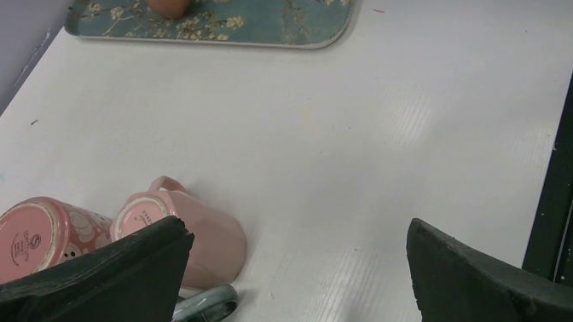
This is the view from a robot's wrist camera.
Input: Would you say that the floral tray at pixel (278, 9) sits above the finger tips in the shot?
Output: yes
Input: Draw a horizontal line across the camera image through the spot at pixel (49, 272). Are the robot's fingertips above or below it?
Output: above
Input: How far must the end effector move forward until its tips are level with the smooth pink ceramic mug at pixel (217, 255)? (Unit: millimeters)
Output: 72 mm
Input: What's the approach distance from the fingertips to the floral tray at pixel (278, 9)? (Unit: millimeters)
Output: 386 mm
